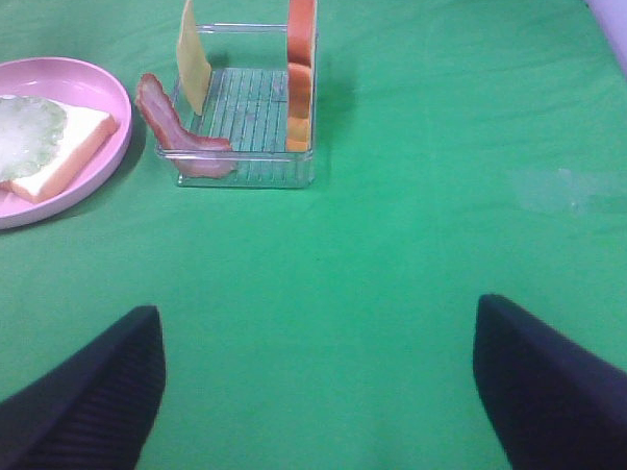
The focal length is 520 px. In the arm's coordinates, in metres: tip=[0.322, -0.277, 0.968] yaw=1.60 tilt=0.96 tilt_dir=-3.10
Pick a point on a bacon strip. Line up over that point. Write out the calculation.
Bacon strip: at (156, 107)
Spot straight below the gripper: below the image
Error right in the image ≈ -0.126 m
Error up in the image ≈ 0.268 m
Image right, in the arm's axes = (cos(yaw), sin(yaw)) = (cos(1.60), sin(1.60)) = (-0.029, 1.000)
Image up, in the arm's axes = (-sin(yaw), cos(yaw)) = (-1.000, -0.029)
Move = error right · image right + error up · image up = -0.126 · (-0.029, 1.000) + 0.268 · (-1.000, -0.029) = (-0.264, -0.134) m
New position = tip + move = (0.322, -0.277) + (-0.264, -0.134) = (0.058, -0.411) m
Distance to move = √((-0.264)² + (-0.134)²) = 0.296 m
Lined up already (within 0.02 m)? 0.296 ≥ 0.02, so no
